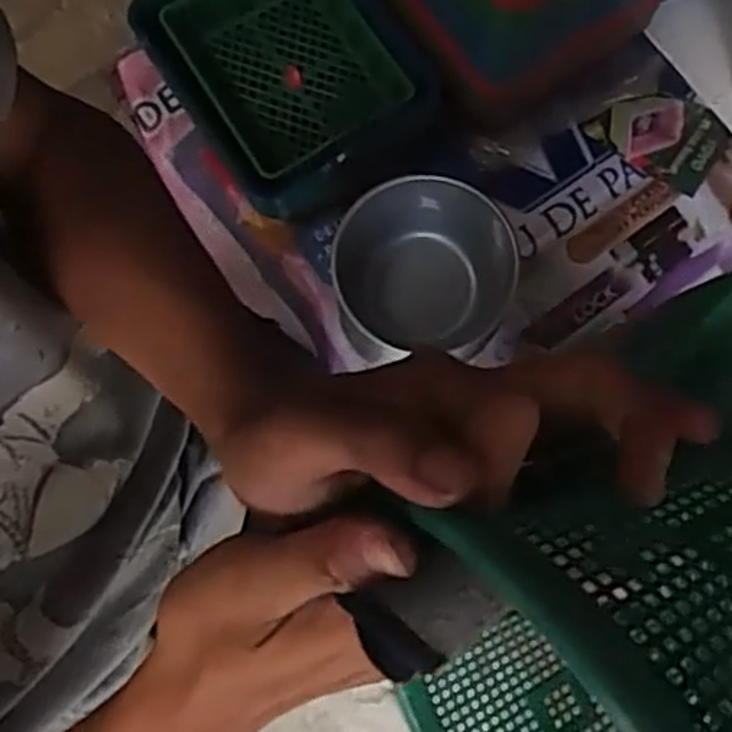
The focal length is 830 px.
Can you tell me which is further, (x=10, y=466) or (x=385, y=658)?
(x=10, y=466)

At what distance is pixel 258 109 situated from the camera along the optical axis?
3.455 ft

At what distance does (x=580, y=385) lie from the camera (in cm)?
25.6

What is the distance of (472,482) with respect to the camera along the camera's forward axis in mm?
226

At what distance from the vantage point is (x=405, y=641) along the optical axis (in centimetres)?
24.6

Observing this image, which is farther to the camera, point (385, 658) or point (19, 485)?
point (19, 485)

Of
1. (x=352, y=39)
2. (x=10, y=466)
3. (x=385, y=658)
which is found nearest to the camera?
(x=385, y=658)

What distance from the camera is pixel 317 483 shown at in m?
0.267

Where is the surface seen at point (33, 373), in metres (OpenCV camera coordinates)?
(-0.146, 0.001, 0.395)

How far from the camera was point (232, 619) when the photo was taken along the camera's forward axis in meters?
0.282

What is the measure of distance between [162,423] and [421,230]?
490 millimetres

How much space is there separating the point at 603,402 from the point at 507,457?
0.138 ft

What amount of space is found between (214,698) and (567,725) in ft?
0.573

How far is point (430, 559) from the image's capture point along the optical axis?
0.810 feet

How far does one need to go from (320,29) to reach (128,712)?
94.9 cm

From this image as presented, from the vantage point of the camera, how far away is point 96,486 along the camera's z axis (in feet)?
1.494

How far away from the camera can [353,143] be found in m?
1.010

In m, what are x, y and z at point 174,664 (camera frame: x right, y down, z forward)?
(-0.063, 0.098, 0.307)

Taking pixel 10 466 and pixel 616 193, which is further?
pixel 616 193

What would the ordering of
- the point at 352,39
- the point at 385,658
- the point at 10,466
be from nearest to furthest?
1. the point at 385,658
2. the point at 10,466
3. the point at 352,39

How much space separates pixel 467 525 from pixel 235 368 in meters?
0.141

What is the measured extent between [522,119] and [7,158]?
800 mm

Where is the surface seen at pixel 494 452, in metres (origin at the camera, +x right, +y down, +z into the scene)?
(0.036, 0.023, 0.233)
